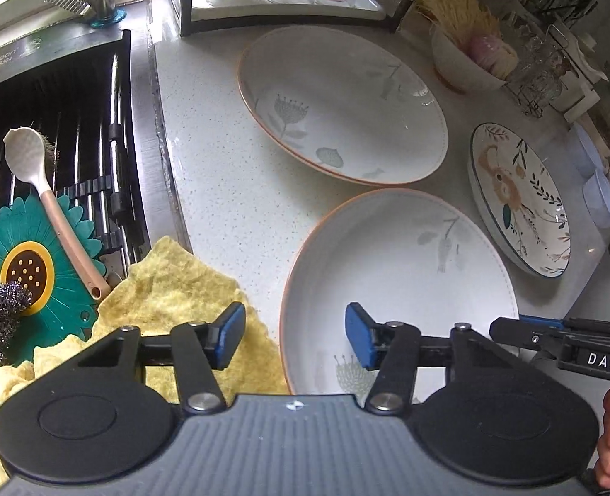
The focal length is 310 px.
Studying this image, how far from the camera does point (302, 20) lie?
295 millimetres

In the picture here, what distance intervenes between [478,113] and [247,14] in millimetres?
316

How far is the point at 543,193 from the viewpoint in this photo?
310 mm

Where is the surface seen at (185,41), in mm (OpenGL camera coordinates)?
(-120, 207, -247)

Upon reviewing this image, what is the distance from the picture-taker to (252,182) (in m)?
0.216

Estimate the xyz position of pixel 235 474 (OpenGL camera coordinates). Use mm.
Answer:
(-11, -38, -41)

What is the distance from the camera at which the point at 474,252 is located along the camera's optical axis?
218mm

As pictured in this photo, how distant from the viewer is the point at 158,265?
0.174 meters

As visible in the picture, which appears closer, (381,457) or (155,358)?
(381,457)

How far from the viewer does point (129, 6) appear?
24.9 centimetres

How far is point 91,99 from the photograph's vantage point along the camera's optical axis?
0.270 meters

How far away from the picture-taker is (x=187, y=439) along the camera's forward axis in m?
0.047

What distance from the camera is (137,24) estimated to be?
0.242m

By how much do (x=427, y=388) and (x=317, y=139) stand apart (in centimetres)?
20.5

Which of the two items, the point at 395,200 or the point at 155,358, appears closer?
the point at 155,358

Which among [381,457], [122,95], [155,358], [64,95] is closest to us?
[381,457]

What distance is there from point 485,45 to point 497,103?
162mm

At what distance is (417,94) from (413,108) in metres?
0.016

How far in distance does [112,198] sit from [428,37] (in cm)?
49.8

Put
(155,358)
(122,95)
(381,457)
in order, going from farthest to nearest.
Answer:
(122,95) → (155,358) → (381,457)

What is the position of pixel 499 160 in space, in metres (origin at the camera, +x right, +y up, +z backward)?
(0.232, 0.101, -0.308)

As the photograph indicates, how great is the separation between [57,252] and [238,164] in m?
0.193

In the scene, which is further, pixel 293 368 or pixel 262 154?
pixel 262 154
